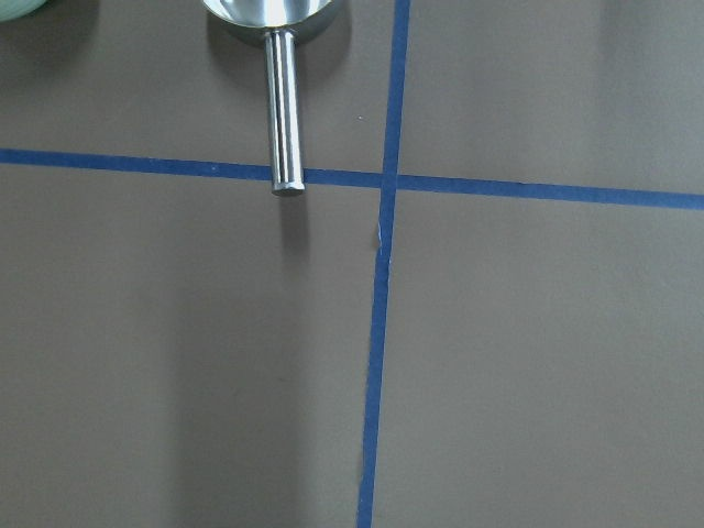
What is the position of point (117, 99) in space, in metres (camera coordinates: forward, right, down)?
(0.344, -0.160, -0.110)

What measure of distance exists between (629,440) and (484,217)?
17.7 cm

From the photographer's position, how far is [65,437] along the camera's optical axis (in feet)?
1.140

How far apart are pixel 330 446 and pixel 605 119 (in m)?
0.284

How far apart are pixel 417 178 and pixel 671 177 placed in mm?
167

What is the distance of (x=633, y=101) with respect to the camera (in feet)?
1.097

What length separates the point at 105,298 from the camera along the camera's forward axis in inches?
13.62

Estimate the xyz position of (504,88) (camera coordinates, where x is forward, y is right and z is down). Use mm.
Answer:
(337, 100, -115)

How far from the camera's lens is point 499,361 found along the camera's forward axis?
1.111 ft

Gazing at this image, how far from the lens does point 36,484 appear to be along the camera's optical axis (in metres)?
0.348

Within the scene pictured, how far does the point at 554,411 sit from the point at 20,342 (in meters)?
0.366

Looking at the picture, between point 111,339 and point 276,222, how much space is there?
0.452ft

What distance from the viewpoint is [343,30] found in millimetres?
339

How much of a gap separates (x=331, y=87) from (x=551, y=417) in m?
0.264

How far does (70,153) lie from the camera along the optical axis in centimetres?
34.5

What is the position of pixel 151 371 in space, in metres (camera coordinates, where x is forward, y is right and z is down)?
(0.345, -0.137, 0.074)

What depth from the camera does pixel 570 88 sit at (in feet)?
1.101

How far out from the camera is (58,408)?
34.8 centimetres
